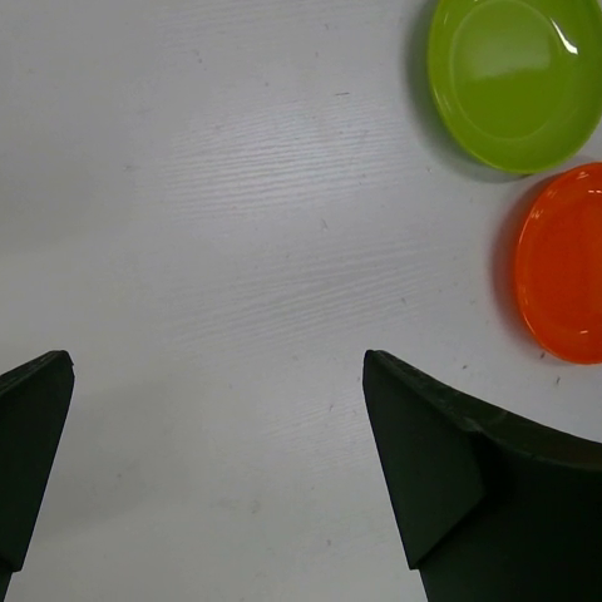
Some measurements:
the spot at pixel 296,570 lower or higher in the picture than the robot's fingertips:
Lower
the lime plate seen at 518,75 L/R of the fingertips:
Right
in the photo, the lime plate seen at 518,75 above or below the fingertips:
Above
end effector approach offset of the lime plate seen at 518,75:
10 in
